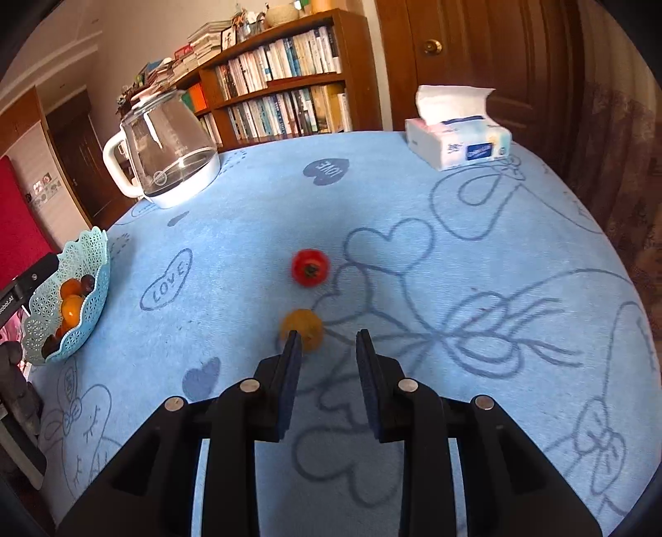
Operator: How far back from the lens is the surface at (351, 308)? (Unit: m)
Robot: I'd say 0.171 m.
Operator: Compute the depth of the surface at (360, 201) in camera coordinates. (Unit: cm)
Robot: The surface at (360, 201) sits about 24.9 cm away.
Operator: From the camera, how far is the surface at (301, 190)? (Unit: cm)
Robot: Around 28.9 cm.
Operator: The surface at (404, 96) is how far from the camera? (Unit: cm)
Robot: 83.8 cm or so.
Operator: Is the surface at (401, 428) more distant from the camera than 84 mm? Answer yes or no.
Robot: No
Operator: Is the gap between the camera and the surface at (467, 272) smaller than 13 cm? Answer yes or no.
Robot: No
